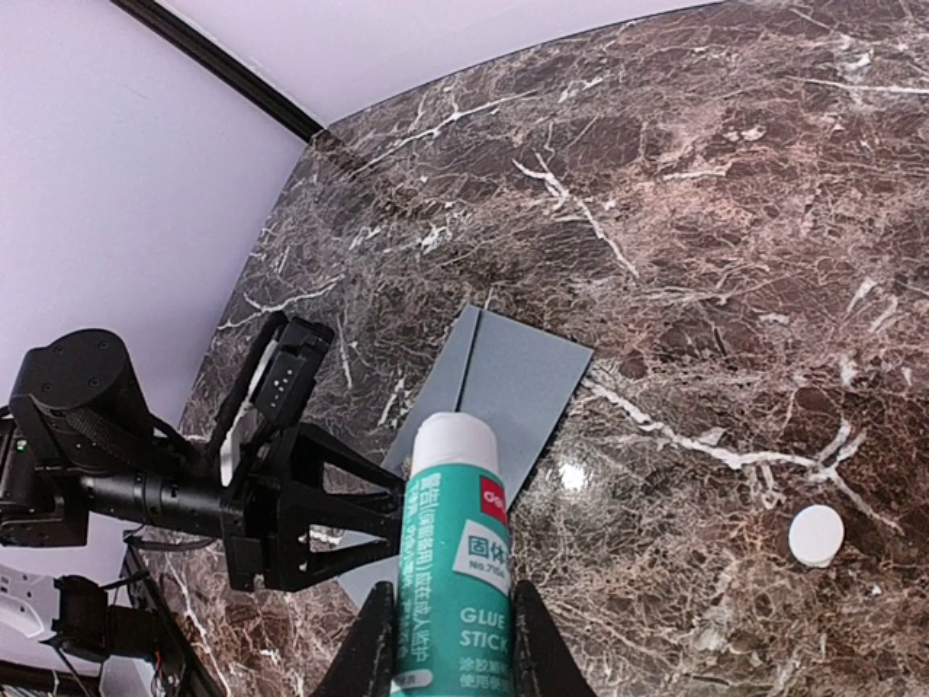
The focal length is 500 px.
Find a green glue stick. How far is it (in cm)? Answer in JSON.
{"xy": [453, 552], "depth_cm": 8.7}
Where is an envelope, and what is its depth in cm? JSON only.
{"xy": [516, 371], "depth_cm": 30.4}
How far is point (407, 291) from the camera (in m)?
0.405
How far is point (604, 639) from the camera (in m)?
0.204
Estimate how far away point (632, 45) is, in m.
0.356
